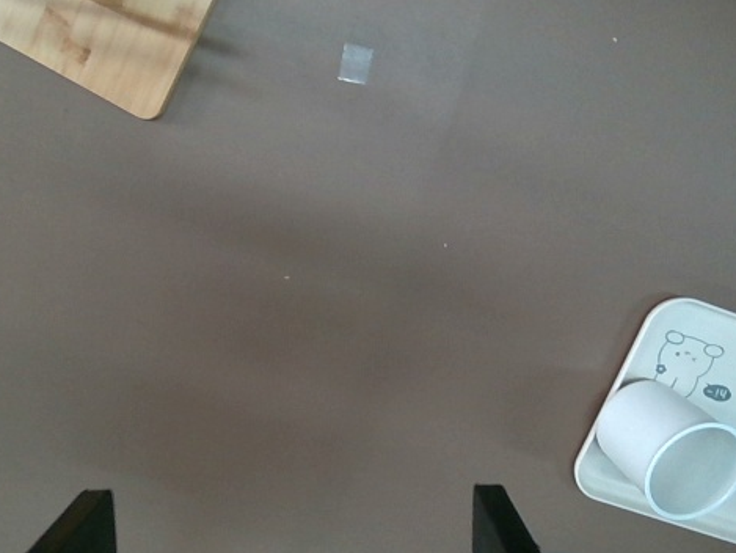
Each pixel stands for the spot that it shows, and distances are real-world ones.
1. The spot at (322,13) to the spot at (476,465), how far?
44.3cm
2. Along the viewing direction, how far away is the spot at (452,79)?
51.3cm
3. Looking at this photo, what's the depth of the spot at (38,456)?
58.6cm
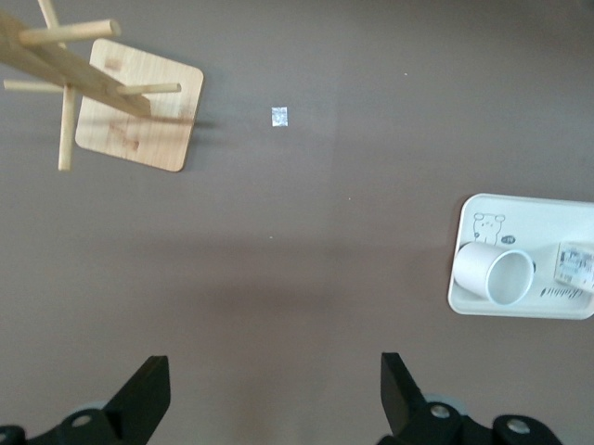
4. The spot at (155,231) to the spot at (348,39), how far?
43.2cm
5. Along the viewing direction, how far away is the spot at (114,49)?
52.2cm
6. Looking at this photo, what's the depth of the spot at (244,375)?
63.1cm
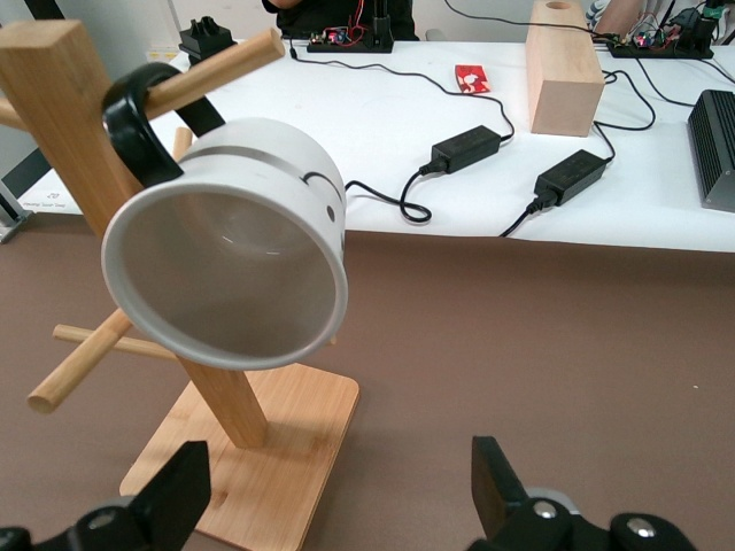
7. The spot at (430,456) to the spot at (680,359), how far?
27.2cm
8. Along the viewing direction, how far away is the spot at (358,157)?
71.6cm
9. Looking at this photo, what's the depth of the spot at (430,456)?
38.1cm
